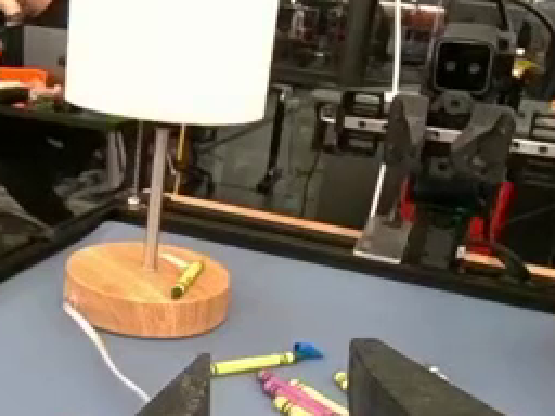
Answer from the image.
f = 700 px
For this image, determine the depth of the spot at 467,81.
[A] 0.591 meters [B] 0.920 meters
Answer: A
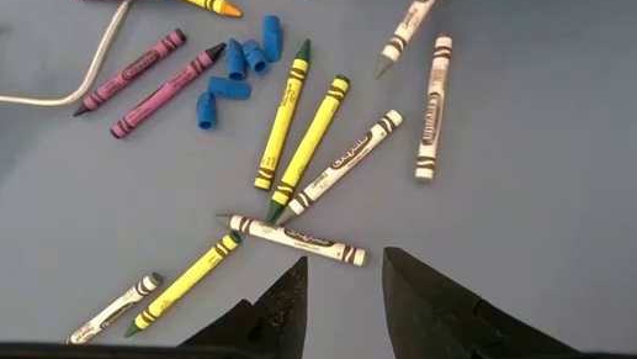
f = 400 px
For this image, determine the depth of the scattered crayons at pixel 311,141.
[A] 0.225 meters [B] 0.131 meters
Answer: A
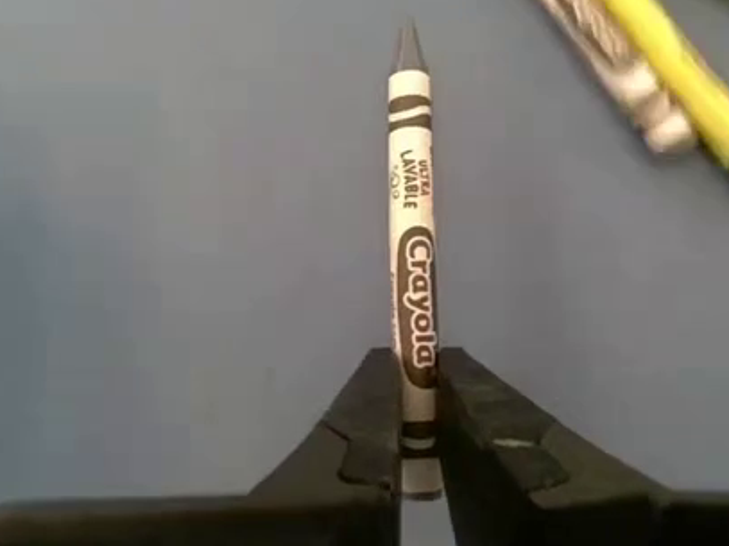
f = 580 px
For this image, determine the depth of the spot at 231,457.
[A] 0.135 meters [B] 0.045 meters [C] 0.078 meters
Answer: A
